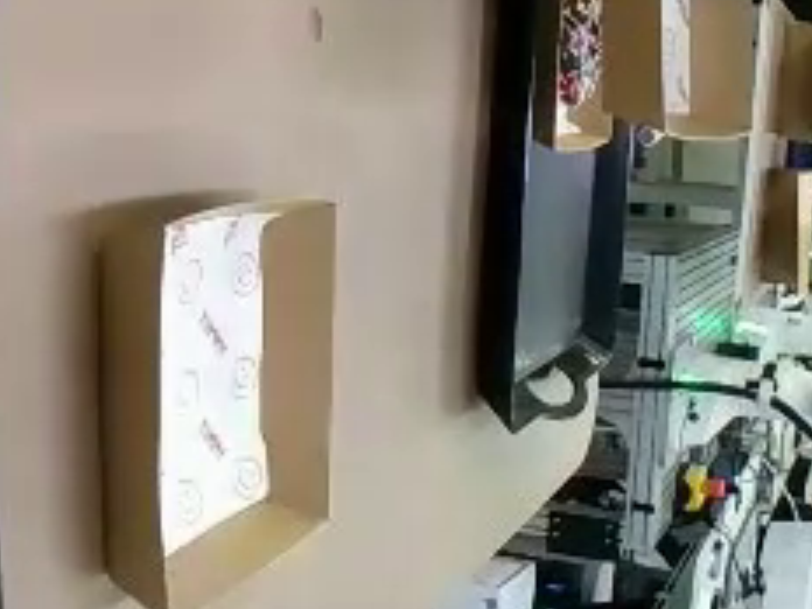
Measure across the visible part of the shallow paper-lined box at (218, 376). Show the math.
Physical size ~ 15.2 cm
Opposite edges: (218, 208), (218, 596)
Apparent size = 596 - 208 = 388 px
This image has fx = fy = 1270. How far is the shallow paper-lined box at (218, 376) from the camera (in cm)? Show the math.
Distance = focal length * physical size / apparent size = 1270 * 15.2 / 388 = 49.8 cm
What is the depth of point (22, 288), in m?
0.376
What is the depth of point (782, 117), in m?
2.615
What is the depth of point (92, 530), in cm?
43.4
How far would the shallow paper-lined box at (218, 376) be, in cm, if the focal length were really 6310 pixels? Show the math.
Distance = focal length * physical size / apparent size = 6310 * 15.2 / 388 = 247.2 cm
